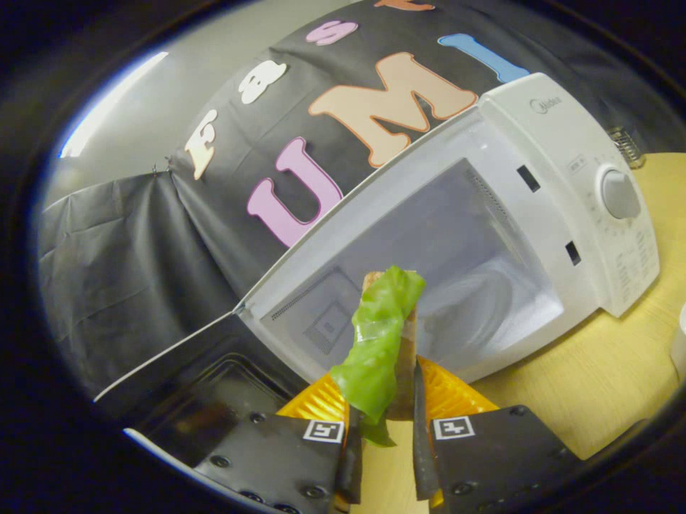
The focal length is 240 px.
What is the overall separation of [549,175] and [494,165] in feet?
0.142

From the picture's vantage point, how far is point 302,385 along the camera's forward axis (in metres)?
0.235

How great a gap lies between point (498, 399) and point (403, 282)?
0.190 meters

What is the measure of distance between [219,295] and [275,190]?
47.7 centimetres

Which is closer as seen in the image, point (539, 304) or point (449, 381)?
point (449, 381)

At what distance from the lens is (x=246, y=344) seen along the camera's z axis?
0.229 meters

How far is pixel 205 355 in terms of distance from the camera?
0.185 m

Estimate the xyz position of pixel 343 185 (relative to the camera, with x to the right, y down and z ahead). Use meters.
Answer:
(-0.004, -0.199, 0.547)

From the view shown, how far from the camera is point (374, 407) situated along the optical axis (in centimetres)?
7.8

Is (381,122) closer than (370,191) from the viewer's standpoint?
No

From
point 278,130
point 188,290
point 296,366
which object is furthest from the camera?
point 188,290

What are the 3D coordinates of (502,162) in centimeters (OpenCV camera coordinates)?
(11.1, -8.0, 12.3)

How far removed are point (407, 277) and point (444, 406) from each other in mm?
86

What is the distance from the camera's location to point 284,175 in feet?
1.997

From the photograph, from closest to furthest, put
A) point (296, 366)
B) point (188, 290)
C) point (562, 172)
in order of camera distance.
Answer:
point (562, 172) < point (296, 366) < point (188, 290)

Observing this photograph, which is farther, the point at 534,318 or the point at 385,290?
the point at 534,318

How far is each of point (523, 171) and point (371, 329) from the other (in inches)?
6.32

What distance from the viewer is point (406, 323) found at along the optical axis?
125 millimetres

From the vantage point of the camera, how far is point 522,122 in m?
0.087

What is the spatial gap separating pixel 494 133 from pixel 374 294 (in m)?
0.156

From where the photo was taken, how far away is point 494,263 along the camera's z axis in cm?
31.3

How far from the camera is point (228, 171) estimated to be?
699 mm

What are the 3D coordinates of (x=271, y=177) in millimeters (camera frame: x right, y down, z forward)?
(-223, -266, 629)
